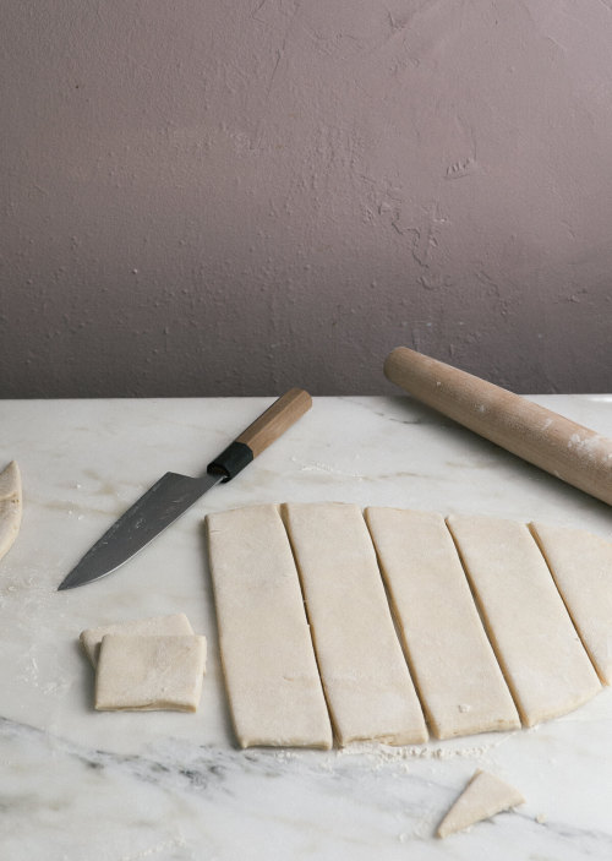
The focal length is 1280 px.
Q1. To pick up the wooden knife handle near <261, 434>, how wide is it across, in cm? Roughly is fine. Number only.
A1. 2

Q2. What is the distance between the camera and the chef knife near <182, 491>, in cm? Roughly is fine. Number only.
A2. 104

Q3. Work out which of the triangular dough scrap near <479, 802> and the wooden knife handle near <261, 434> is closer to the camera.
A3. triangular dough scrap

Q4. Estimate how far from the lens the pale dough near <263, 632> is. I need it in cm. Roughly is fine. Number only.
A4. 91

